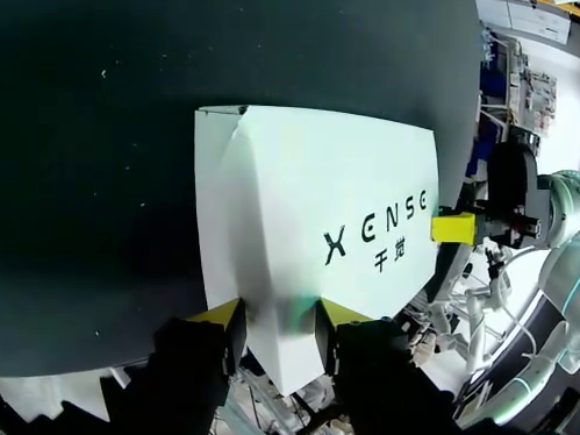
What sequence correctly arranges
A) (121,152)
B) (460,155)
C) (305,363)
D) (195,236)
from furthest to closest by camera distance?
(460,155)
(195,236)
(305,363)
(121,152)

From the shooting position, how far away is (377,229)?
0.134 m

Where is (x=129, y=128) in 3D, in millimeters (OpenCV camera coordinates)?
(-72, -40, 88)

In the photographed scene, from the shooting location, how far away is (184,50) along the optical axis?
8.8 centimetres

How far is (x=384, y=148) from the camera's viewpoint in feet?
0.423

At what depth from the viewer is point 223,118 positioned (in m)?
0.085

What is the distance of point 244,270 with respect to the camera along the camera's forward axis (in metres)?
0.102

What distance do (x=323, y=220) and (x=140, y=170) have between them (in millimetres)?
88

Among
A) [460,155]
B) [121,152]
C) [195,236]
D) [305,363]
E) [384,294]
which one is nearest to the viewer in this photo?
[121,152]

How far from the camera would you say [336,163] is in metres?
0.104

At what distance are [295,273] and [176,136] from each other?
0.276 ft

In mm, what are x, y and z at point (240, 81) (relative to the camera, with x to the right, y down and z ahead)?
(-26, -71, 113)

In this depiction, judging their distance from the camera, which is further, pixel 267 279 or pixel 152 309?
pixel 152 309

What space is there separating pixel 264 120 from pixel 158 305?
12.6cm

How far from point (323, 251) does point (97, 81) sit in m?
0.128

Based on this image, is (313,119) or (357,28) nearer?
(313,119)

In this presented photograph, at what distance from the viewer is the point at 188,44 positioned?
0.087 m

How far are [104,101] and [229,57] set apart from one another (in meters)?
0.065

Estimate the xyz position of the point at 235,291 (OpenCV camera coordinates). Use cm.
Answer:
(-2.6, 3.6, 11.3)

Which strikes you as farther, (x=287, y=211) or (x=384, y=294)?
(x=384, y=294)

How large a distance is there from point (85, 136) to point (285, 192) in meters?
0.092

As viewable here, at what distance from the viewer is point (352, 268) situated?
123 mm

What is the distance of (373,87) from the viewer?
0.178m
